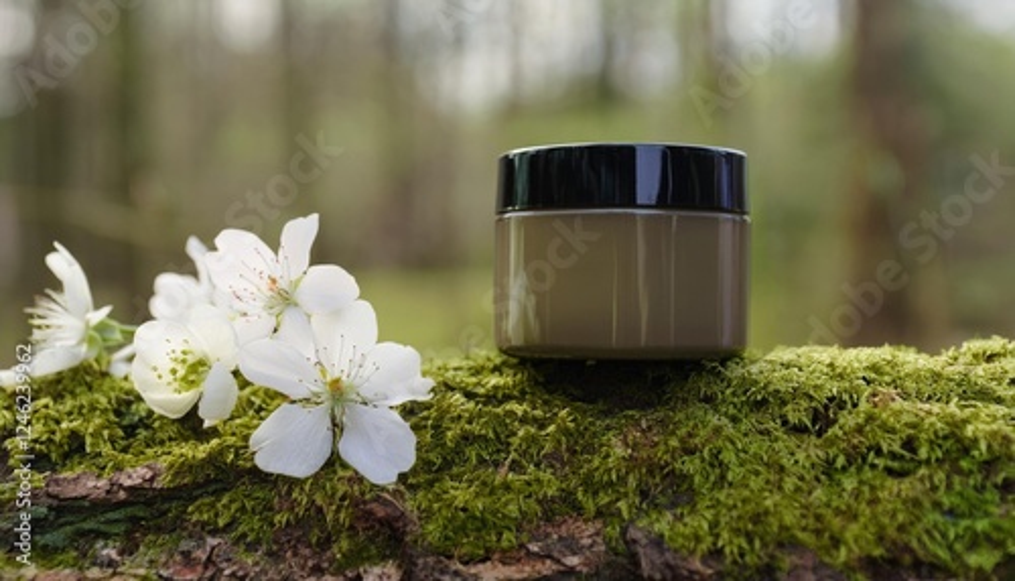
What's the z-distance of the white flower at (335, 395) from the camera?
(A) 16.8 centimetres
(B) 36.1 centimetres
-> B
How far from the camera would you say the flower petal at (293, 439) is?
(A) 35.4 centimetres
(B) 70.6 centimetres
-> A
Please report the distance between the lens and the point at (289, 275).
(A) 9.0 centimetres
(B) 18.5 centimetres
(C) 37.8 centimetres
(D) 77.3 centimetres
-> C
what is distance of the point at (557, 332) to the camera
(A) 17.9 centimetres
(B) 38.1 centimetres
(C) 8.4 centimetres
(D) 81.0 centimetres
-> B
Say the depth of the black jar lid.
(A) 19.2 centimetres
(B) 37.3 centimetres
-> B
